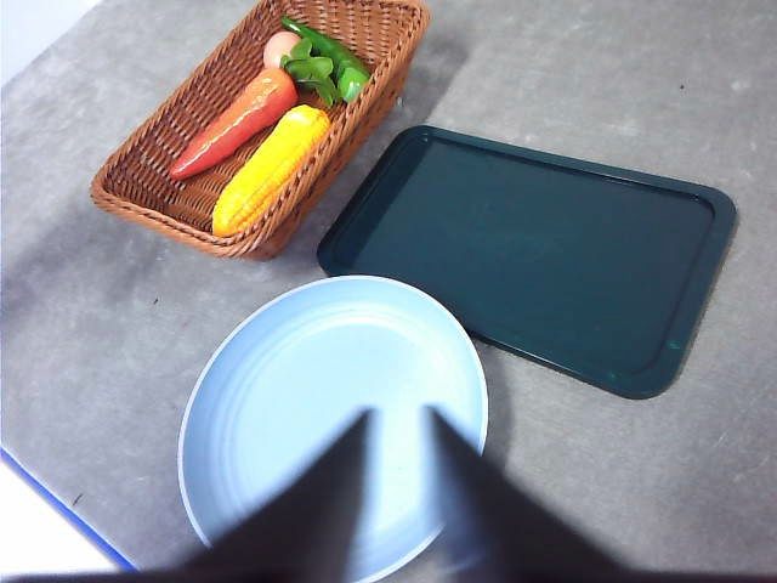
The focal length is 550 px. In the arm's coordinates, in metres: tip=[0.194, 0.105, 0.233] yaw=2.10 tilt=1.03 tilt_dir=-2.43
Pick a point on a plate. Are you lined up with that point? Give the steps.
Plate: at (256, 378)
Where the gripper would land, going straight down: (512, 578)
Error right in the image ≈ -0.164 m
Error up in the image ≈ 0.132 m
Image right, in the arm's axes = (cos(yaw), sin(yaw)) = (cos(2.10), sin(2.10)) = (-0.505, 0.863)
Image up, in the arm's axes = (-sin(yaw), cos(yaw)) = (-0.863, -0.505)
Move = error right × image right + error up × image up = -0.164 × (-0.505, 0.863) + 0.132 × (-0.863, -0.505) = (-0.031, -0.208) m
Target = tip + move = (0.194, 0.105) + (-0.031, -0.208) = (0.163, -0.103) m
Length of the move = √((-0.031)² + (-0.208)²) = 0.210 m
Lined up (within 0.02 m)? 0.210 ≥ 0.02, so no
